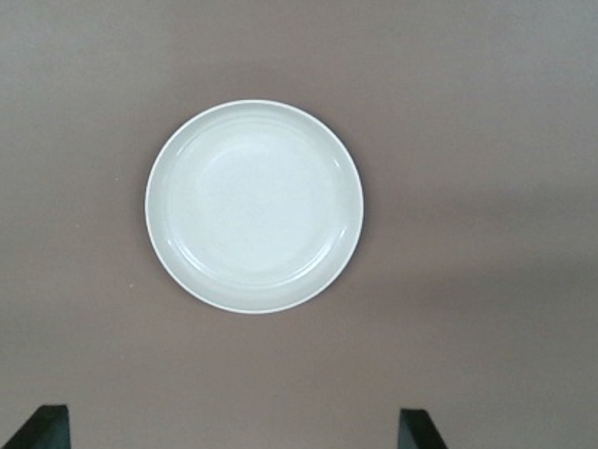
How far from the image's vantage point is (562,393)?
1.921ft

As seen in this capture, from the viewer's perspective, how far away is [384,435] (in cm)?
58.9

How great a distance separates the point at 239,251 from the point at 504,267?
258 mm

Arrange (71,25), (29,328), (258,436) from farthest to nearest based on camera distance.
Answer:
(258,436), (29,328), (71,25)

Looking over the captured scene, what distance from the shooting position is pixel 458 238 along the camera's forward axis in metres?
0.546

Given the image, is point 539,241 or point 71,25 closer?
point 71,25

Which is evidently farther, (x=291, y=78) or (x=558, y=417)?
(x=558, y=417)

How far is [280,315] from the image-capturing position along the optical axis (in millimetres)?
556

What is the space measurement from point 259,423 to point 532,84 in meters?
0.425

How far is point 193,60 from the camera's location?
19.66 inches

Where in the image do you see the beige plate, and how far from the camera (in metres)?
[255,203], 0.527 metres

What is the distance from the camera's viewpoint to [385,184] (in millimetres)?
532

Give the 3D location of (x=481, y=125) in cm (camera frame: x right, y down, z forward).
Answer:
(16.8, -9.2, 52.4)

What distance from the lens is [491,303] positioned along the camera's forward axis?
56.1cm

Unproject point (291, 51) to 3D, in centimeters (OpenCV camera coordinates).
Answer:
(-0.7, -15.6, 50.2)

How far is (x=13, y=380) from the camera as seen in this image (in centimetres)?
56.1

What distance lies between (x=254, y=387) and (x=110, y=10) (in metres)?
0.386

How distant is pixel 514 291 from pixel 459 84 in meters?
0.210
